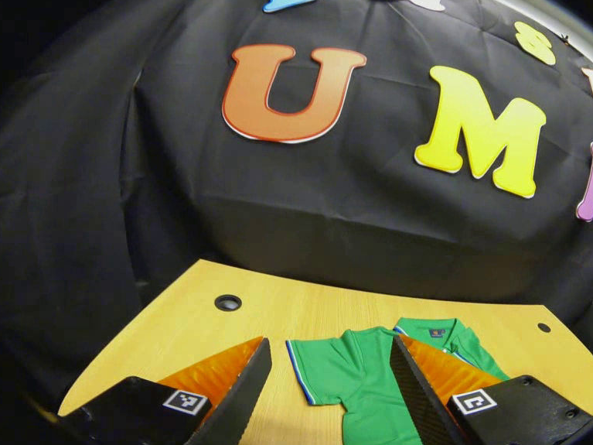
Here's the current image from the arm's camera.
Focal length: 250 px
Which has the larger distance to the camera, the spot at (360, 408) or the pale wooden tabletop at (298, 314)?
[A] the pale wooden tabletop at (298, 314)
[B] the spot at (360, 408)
A
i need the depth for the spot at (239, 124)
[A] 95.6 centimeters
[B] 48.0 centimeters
B
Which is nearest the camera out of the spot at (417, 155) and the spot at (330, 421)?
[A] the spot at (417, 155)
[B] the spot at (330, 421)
B
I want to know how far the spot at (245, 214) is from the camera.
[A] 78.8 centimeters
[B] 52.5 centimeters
B
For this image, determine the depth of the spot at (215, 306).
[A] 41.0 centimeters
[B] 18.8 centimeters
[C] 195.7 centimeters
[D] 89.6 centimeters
A
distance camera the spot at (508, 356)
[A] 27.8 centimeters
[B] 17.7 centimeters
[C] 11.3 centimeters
A
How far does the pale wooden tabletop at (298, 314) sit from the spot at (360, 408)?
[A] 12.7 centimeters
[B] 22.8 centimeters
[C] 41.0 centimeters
B
